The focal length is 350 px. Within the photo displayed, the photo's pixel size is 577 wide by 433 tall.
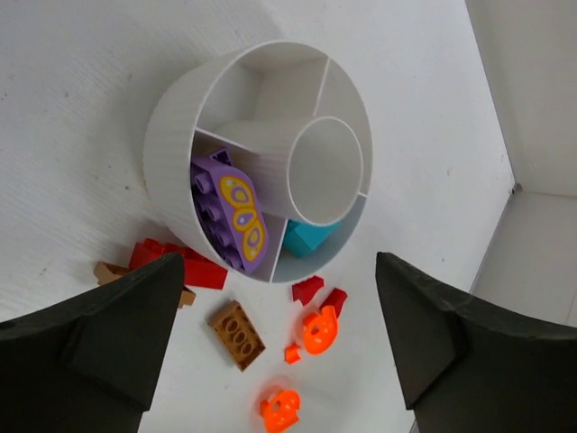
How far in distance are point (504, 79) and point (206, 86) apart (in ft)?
2.03

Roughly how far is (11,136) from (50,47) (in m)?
0.06

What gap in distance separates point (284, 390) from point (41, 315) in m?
0.33

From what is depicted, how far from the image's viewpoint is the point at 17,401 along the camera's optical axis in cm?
6.3

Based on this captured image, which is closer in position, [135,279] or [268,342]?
[135,279]

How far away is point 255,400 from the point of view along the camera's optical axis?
1.184 feet

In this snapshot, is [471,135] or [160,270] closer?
[160,270]

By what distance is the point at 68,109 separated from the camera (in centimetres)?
21.2

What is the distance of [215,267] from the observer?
26.4cm

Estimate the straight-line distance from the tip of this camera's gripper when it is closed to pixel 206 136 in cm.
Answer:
7.6

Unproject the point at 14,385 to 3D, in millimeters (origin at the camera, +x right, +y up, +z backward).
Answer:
(-48, -28, -61)

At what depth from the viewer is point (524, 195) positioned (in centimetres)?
82.6

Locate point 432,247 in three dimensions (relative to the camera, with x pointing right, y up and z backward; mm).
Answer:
(225, -41, -559)

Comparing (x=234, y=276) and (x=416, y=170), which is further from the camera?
(x=416, y=170)

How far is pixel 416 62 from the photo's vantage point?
442mm

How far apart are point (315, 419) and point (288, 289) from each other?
193 millimetres

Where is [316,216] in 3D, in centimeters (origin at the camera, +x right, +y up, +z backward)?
(1.6, 0.3, -21.2)

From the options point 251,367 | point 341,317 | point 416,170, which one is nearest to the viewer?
point 251,367

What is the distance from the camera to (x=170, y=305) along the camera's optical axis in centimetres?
13.6

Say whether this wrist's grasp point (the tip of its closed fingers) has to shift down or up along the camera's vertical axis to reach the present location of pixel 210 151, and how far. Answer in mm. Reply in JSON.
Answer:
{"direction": "up", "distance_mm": 56}

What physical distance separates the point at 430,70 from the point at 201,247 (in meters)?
0.42

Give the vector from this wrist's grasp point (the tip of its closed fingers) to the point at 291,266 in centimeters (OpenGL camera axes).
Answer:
(0.6, -1.5, -10.0)

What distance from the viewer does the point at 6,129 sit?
7.67 inches

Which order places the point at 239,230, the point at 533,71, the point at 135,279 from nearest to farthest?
the point at 135,279 < the point at 239,230 < the point at 533,71

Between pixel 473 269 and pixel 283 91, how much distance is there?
2.005ft

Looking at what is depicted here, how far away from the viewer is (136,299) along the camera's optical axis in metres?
0.11

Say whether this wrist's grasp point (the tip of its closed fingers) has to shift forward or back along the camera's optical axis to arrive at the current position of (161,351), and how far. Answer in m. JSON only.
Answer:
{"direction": "back", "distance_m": 0.023}
